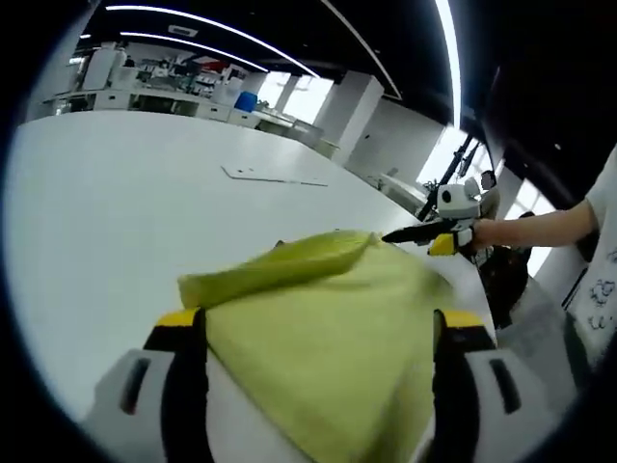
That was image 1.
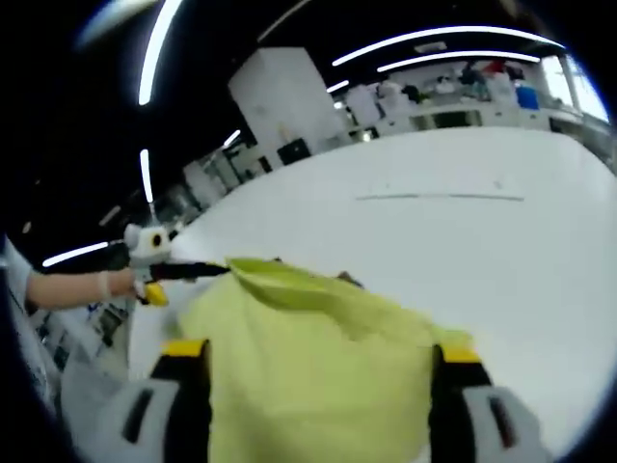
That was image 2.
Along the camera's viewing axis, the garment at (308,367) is 13 cm out.
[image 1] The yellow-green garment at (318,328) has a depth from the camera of 14 cm.
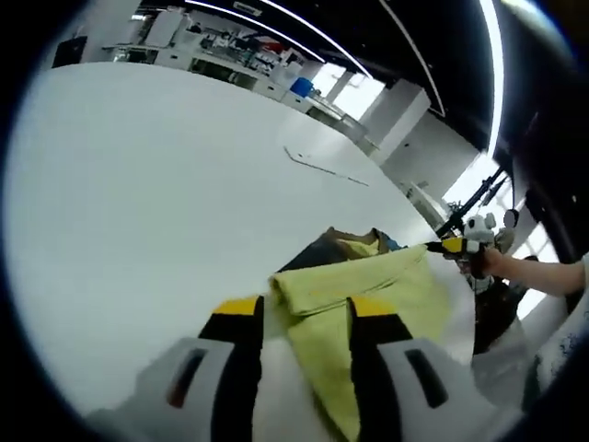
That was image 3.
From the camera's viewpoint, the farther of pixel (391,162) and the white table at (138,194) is pixel (391,162).
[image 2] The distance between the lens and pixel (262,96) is 226 cm.
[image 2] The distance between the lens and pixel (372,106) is 181 cm.
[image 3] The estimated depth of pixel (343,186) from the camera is 43 cm.
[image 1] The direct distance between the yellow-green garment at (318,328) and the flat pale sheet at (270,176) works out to 33 cm.
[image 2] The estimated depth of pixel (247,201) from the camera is 82 cm.
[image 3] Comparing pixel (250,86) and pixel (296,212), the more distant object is pixel (250,86).
